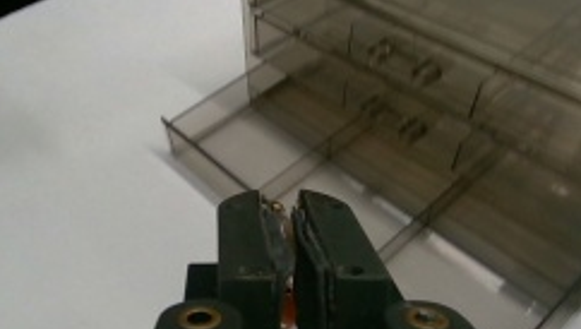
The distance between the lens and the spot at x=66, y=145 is 0.345 m.
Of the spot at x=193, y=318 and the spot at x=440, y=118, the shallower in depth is the spot at x=193, y=318.
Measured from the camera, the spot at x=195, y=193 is 0.312 m away.
